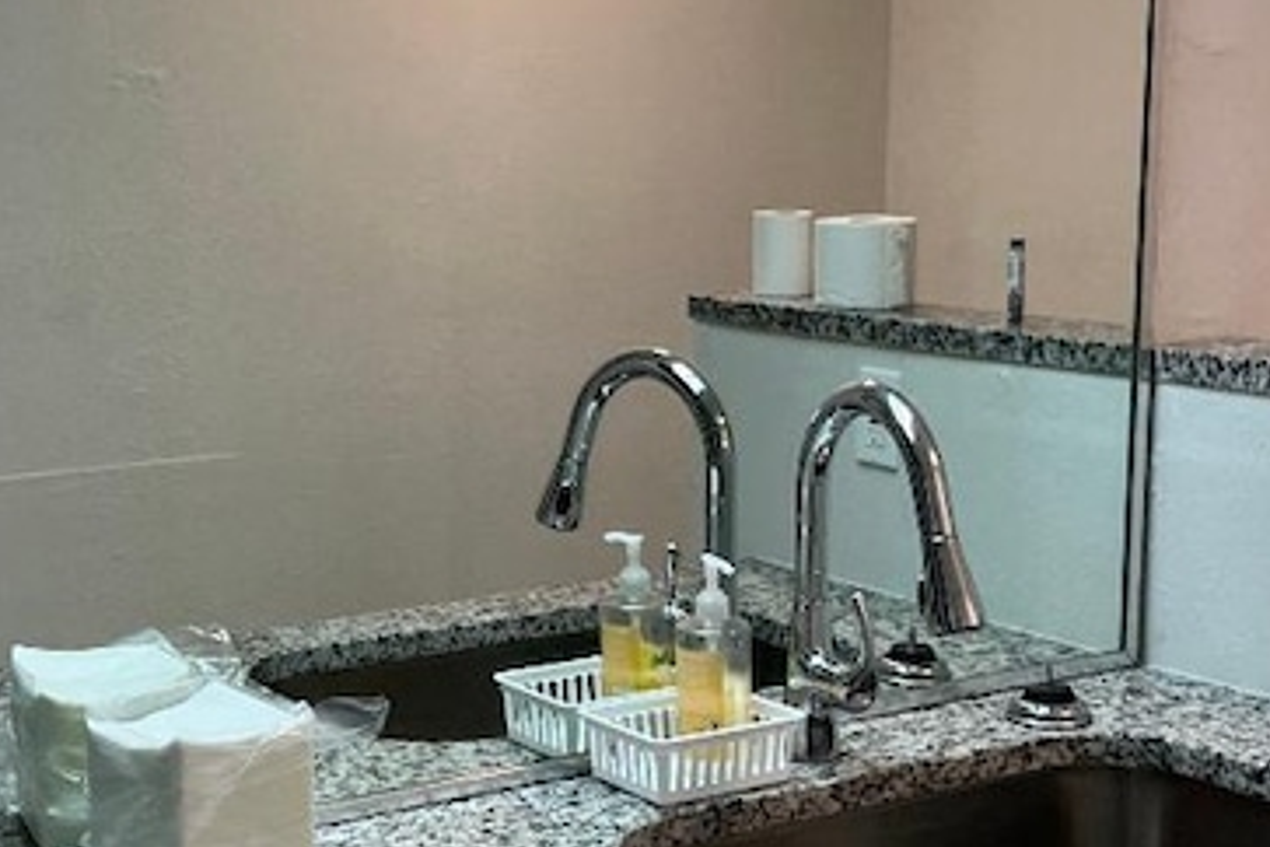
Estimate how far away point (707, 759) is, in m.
1.80
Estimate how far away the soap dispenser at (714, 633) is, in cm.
181.5
